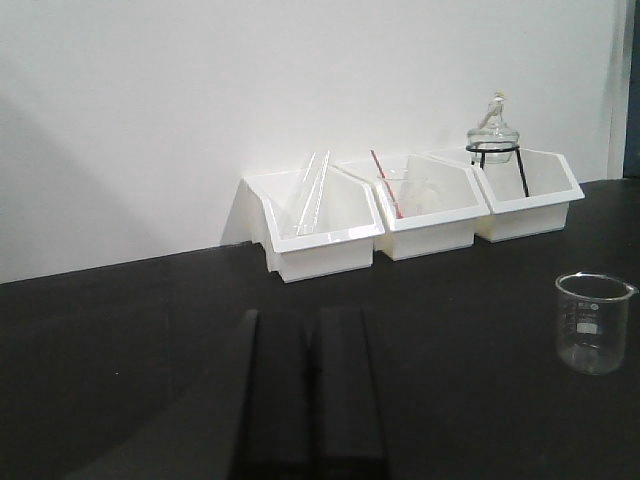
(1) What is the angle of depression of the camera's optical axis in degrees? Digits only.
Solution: 19
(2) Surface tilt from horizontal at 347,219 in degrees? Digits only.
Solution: 79
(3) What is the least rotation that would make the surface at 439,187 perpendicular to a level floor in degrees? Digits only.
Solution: 16
